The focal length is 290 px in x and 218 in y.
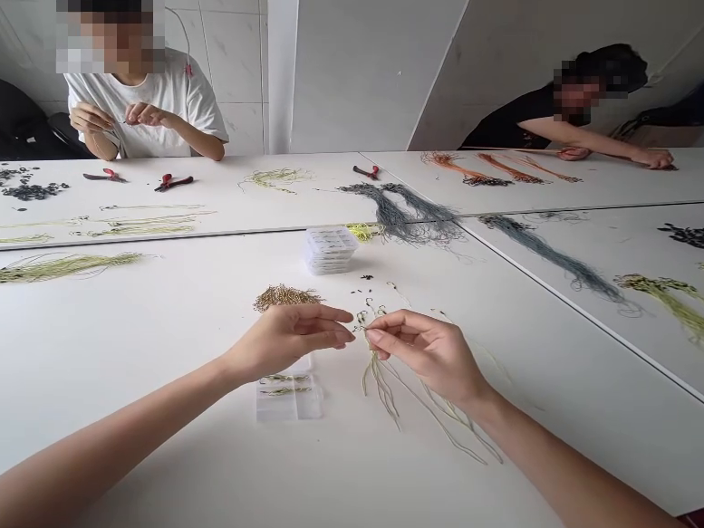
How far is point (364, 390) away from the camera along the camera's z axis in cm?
32.8

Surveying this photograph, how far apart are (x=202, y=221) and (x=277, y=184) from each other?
29.5 centimetres

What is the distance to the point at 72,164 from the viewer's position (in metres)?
0.712

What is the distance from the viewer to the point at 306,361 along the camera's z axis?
0.343 m

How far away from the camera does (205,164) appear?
83.1 centimetres

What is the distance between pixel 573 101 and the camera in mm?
1321

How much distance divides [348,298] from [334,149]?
0.859 metres

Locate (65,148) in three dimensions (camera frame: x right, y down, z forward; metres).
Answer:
(-1.211, -0.658, 1.037)

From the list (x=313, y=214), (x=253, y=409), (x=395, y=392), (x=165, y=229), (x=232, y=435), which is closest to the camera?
(x=232, y=435)

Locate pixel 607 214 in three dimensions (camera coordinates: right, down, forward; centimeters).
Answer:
(63.4, -16.2, 91.6)

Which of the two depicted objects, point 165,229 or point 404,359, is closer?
point 404,359

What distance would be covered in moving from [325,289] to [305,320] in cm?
17.7

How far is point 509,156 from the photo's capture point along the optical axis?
4.206 feet

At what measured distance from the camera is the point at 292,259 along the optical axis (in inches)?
19.36

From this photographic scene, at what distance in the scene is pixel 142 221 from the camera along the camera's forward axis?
1.686ft

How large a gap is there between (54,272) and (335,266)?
465 millimetres

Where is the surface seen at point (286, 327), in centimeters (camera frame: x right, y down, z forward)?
(-6.0, 7.7, 24.9)

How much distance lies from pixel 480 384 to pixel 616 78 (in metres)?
1.644

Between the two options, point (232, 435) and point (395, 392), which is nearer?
point (232, 435)

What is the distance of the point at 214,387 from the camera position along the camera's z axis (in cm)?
20.4

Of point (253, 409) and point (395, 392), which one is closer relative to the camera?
point (253, 409)

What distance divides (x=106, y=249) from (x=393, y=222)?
0.578 m

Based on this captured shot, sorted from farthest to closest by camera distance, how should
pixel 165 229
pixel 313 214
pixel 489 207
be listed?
1. pixel 489 207
2. pixel 313 214
3. pixel 165 229
